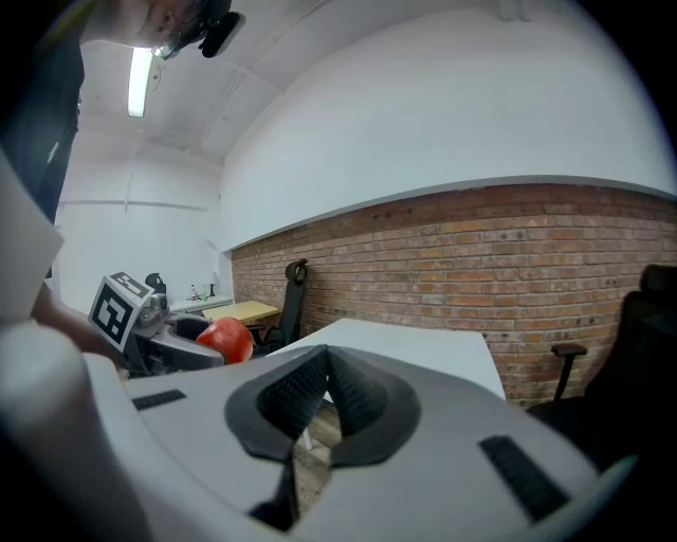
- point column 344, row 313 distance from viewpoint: 101.9 centimetres
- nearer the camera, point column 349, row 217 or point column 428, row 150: point column 428, row 150
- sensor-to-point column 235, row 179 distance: 162.0 centimetres
